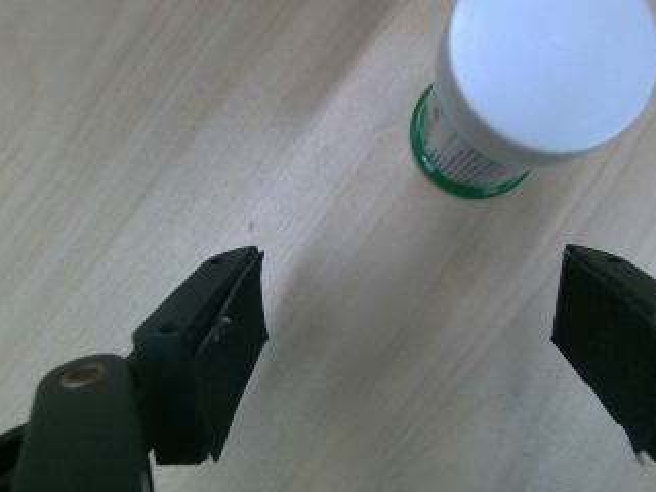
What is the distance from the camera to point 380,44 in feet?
0.45

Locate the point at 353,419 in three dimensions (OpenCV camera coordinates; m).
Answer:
(0.008, 0.051, 0.131)

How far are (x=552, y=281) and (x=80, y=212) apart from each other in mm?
142

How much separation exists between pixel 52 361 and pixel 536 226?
148 millimetres

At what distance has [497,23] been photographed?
0.255 feet

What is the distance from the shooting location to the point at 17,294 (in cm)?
13.5

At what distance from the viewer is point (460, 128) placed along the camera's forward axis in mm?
87

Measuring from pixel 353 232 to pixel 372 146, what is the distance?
2.7 cm

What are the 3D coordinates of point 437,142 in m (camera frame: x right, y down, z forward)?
(0.029, -0.027, 0.114)

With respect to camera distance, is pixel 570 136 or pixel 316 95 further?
pixel 316 95

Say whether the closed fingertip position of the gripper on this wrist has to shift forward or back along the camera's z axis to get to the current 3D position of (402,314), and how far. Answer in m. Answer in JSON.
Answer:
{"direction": "forward", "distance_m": 0.020}

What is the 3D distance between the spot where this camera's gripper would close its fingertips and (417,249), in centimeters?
2.3

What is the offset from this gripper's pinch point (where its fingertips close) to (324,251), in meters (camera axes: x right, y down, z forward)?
(-0.020, -0.006, 0.021)

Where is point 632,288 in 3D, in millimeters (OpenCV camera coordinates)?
(53, 7, 73)

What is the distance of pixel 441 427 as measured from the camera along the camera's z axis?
5.14 inches

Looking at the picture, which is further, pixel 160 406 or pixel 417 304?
pixel 417 304

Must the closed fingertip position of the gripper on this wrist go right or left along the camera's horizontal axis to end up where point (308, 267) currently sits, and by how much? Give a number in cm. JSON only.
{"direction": "left", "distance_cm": 2.5}

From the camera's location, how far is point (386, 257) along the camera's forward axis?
0.13 metres

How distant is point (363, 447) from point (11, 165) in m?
0.13

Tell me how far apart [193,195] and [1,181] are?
55 millimetres

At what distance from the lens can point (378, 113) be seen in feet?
0.44

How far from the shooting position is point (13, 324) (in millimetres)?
135

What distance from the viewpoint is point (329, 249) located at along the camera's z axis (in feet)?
0.44

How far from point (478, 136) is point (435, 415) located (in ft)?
0.28

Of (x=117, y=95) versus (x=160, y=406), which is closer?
(x=160, y=406)
